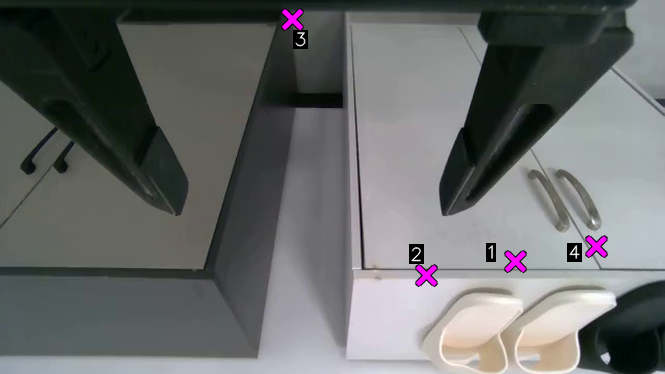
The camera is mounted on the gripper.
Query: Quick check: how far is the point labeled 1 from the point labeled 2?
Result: The real-world distance between the point labeled 1 and the point labeled 2 is approximately 102 millimeters.
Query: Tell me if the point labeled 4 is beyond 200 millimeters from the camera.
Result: yes
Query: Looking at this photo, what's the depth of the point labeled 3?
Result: Along the camera's viewing axis, the point labeled 3 is 872 millimeters out.
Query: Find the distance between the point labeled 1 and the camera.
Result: In this image, the depth of the point labeled 1 is roughly 369 millimeters.
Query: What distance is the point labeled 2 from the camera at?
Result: The depth of the point labeled 2 is 359 millimeters.
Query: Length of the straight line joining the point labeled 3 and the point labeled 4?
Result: The vector from the point labeled 3 to the point labeled 4 has a length of 810 millimeters.
